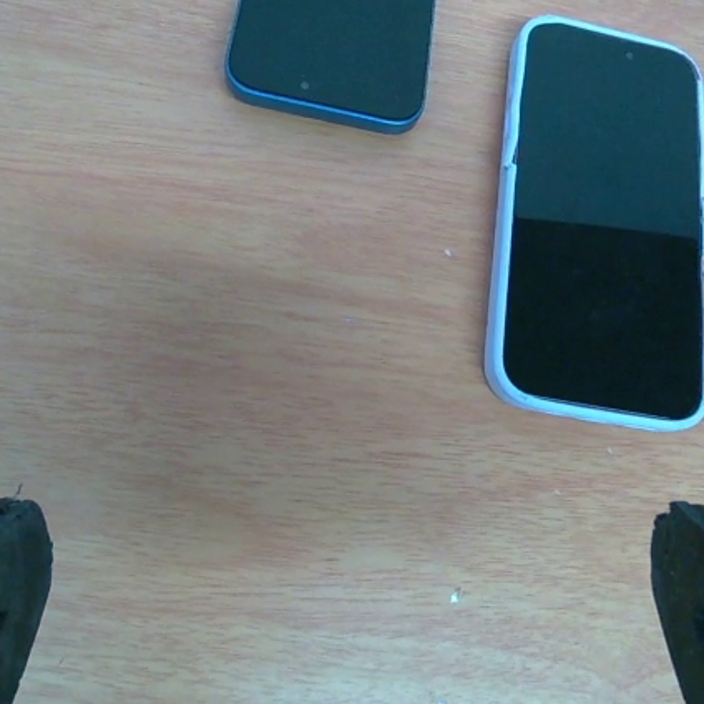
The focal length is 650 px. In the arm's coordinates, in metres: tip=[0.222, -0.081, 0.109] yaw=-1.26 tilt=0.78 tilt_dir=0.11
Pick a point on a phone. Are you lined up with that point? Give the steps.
Phone: pixel (331, 34)
Going straight down, the gripper lands at: (285, 527)
Offset right in the image: about 0.009 m
Offset up in the image: about 0.168 m
Image right, in the arm's axes = (cos(yaw), sin(yaw)) = (cos(-1.26), sin(-1.26)) = (0.306, -0.952)
Image up, in the arm's axes = (-sin(yaw), cos(yaw)) = (0.952, 0.306)
Move = offset right * image right + offset up * image up = 0.009 * (0.306, -0.952) + 0.168 * (0.952, 0.306) = (0.163, 0.043) m
Goal = tip + move = (0.222, -0.081) + (0.163, 0.043) = (0.385, -0.038) m
Distance to move = sqrt(0.163^2 + 0.043^2) = 0.169 m
Lined up (within 0.02 m)? 0.169 >= 0.02, so no
